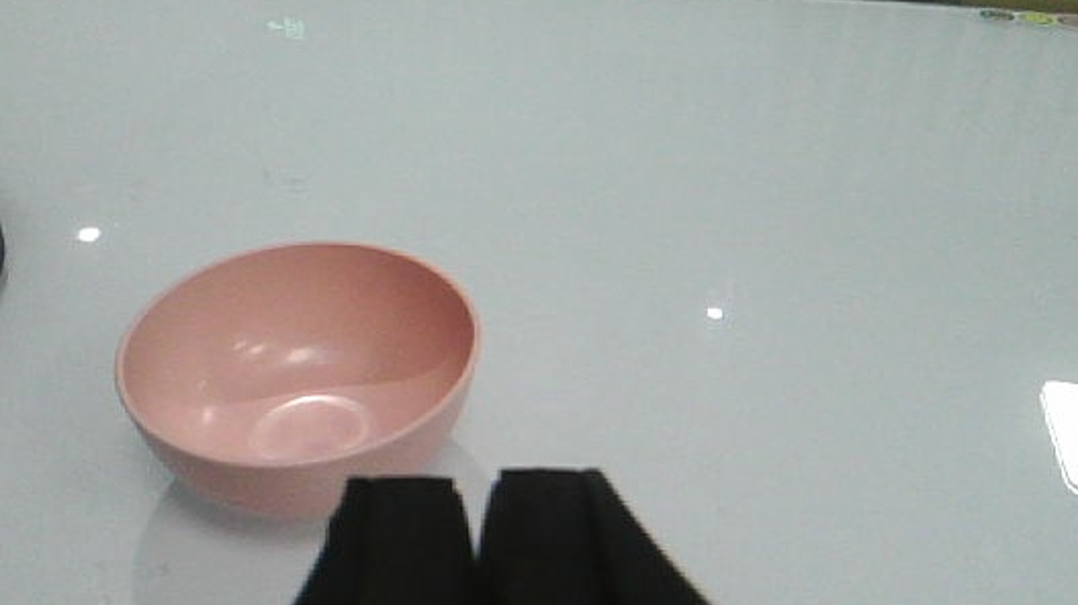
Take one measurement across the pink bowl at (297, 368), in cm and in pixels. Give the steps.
Physical size ≈ 13.2 cm
Edge pixels: (149, 444), (462, 298)
Apparent size = √((462 − 149)² + (444 − 298)²) = 345 px
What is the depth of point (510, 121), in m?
0.670
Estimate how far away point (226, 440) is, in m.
0.404
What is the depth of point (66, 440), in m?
0.423
